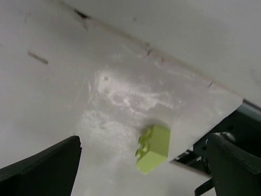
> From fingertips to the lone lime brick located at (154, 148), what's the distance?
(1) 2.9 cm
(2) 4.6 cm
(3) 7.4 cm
3
